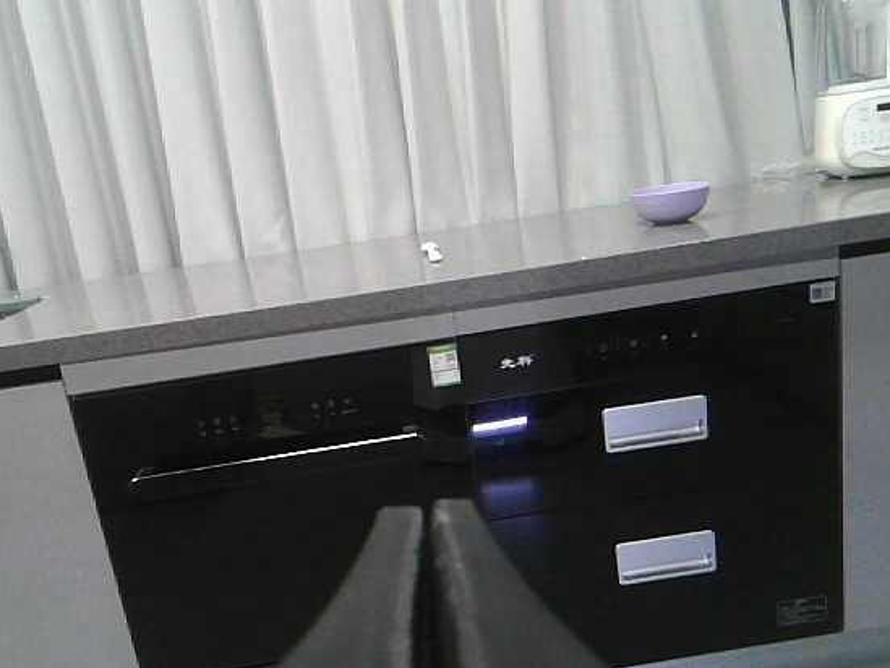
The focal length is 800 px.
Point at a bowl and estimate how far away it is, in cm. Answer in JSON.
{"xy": [668, 203], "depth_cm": 132.3}
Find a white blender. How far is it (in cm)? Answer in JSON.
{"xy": [872, 106], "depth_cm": 150.2}
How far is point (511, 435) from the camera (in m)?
1.249
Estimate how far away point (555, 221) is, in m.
1.596
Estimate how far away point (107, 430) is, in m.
1.187
